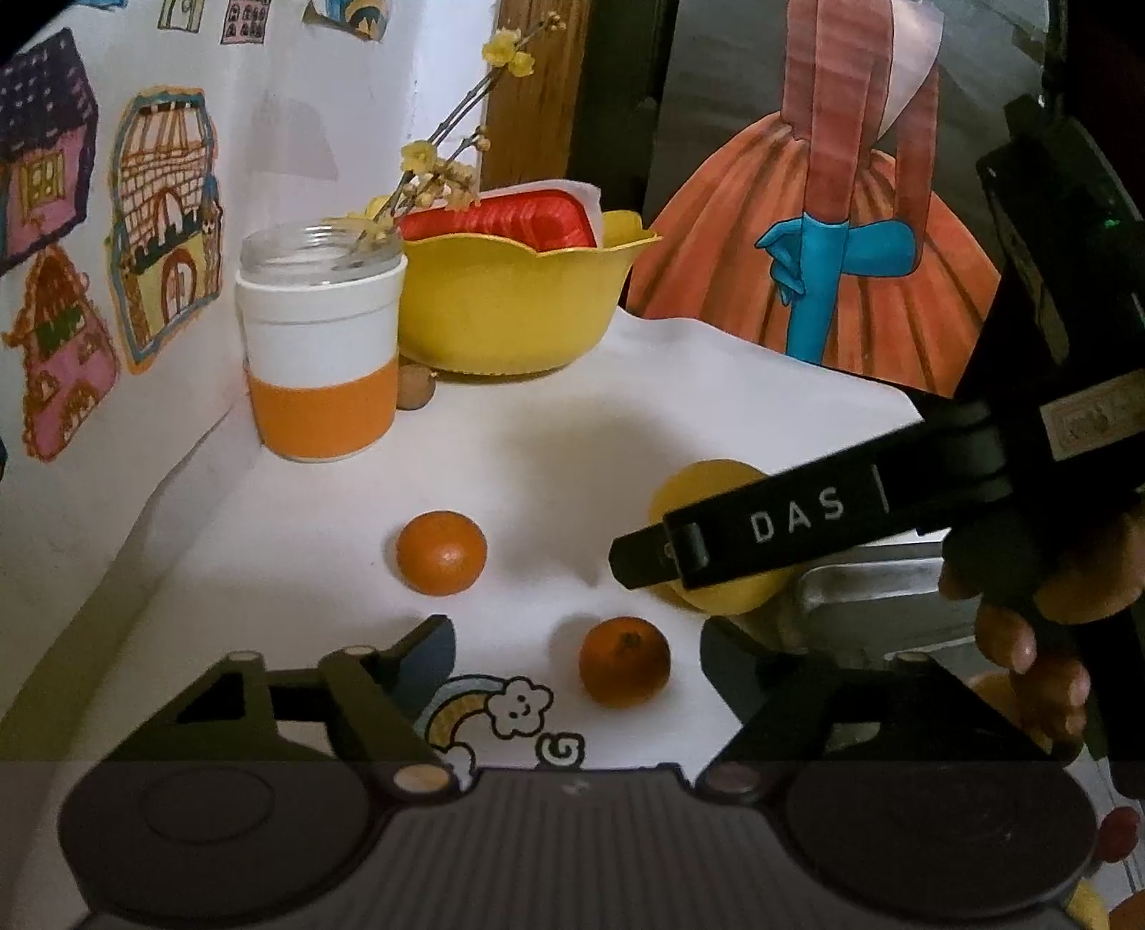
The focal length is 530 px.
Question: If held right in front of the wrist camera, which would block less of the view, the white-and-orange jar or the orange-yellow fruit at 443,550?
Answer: The orange-yellow fruit.

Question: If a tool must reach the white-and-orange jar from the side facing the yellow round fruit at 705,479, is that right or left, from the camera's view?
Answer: Right.

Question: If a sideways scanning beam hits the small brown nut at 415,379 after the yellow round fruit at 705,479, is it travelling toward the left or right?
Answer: Left.

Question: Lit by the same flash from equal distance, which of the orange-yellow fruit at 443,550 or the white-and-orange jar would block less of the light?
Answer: The orange-yellow fruit.

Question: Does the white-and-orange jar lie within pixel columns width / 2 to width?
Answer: No.

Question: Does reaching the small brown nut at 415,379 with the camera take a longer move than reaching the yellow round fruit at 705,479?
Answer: Yes.

